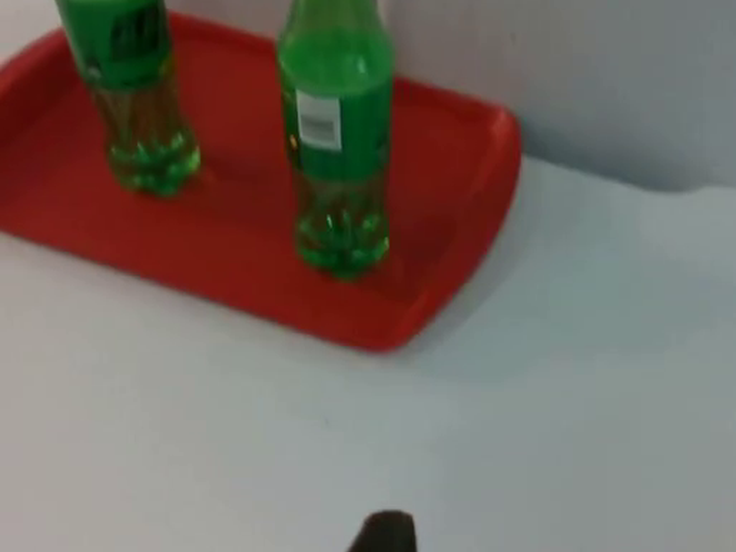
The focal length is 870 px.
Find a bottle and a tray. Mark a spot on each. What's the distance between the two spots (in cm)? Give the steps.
Bottle: at (109, 2), depth ~ 48.7 cm
Tray: at (215, 242), depth ~ 59.1 cm
Offset across the image ~ 12.6 cm
Depth offset = 59.1 - 48.7 = 10.4 cm
Straight-line distance = sqrt(offset across the image**2 + depth offset**2) = sqrt(12.6**2 + 10.4**2) = 16.3 cm
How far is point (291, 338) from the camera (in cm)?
55.2
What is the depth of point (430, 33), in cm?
64.4
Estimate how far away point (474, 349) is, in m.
0.556
